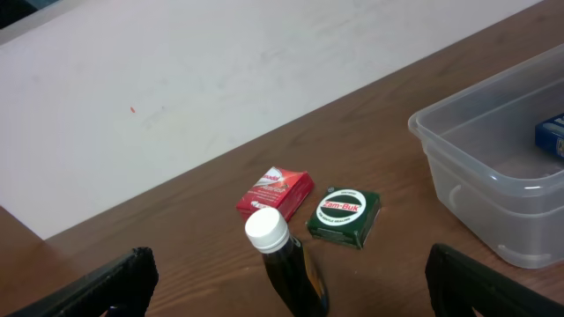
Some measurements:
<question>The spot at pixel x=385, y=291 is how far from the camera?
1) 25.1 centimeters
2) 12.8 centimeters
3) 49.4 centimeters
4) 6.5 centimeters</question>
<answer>1</answer>
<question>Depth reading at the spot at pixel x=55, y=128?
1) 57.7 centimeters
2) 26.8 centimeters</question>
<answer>1</answer>
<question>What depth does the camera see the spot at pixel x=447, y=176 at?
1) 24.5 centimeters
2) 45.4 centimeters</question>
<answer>1</answer>
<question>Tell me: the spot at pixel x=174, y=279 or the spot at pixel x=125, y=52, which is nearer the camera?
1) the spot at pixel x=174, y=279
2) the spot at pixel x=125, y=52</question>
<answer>1</answer>
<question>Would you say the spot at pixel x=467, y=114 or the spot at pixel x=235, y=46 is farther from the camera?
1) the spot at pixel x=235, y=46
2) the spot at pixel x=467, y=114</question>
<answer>1</answer>
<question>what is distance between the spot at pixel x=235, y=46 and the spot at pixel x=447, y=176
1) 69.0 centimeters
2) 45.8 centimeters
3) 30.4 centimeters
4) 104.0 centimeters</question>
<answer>2</answer>
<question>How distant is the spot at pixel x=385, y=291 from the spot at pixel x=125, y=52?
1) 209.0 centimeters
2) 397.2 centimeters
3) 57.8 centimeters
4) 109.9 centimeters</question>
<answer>3</answer>
